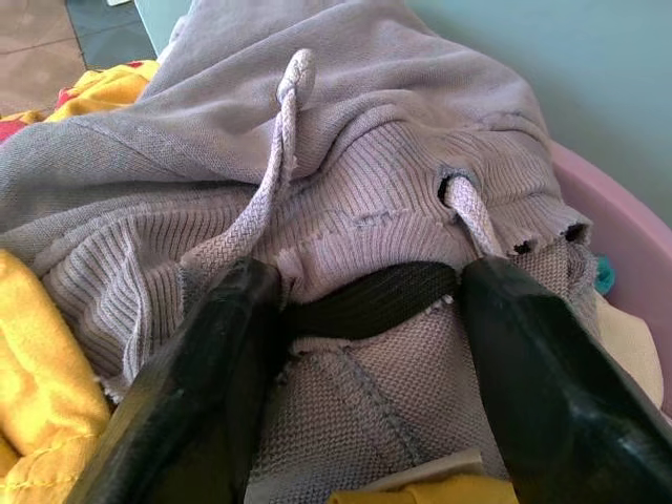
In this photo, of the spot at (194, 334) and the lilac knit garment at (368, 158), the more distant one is the lilac knit garment at (368, 158).
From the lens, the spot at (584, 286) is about 12.2 cm away.
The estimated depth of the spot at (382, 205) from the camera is 9.6 cm.
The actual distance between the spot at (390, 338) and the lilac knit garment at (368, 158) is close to 4.3 cm.
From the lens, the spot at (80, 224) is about 9.6 cm away.
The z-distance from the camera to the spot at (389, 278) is 9.4 cm.
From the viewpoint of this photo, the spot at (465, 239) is 10.3 cm away.
